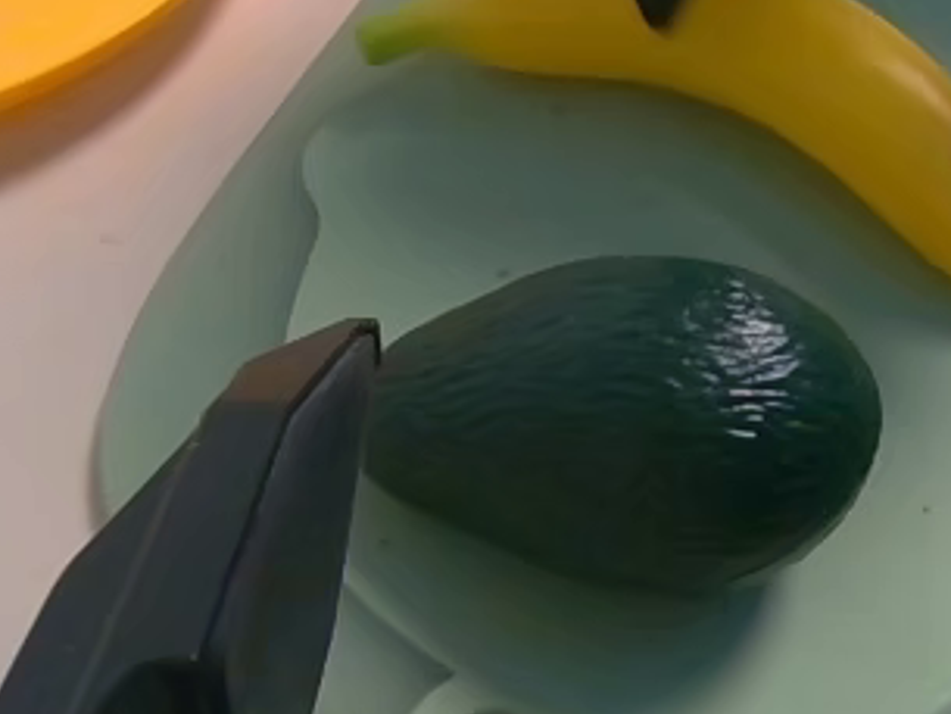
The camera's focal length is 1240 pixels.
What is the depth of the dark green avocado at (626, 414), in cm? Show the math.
Real span ≈ 5.1 cm
Edges: (601, 578), (651, 257)
Span in the image = √((651 - 601)² + (578 - 257)²) = 325 px
Distance from the camera = focal length × real span / span in the image = 1240 × 5.1 / 325 = 19.5 cm
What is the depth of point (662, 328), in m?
0.19
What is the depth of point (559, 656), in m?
0.22
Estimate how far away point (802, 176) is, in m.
0.28
